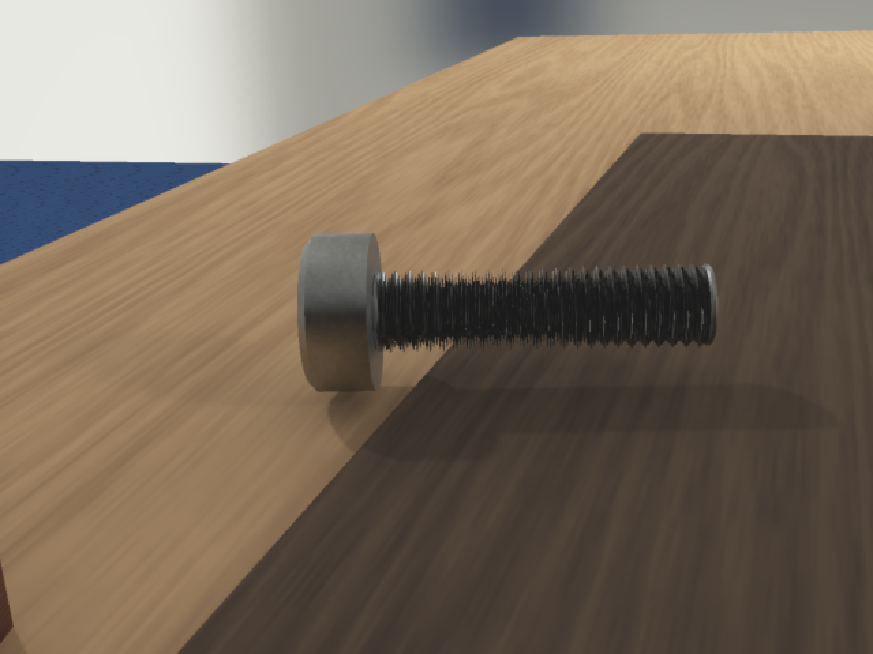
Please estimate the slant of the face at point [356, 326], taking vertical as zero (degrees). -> approx. 9°
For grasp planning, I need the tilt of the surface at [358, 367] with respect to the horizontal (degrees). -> approx. 67°
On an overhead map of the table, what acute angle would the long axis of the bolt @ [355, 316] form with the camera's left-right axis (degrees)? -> approx. 3°
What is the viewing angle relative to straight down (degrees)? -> approx. 71°
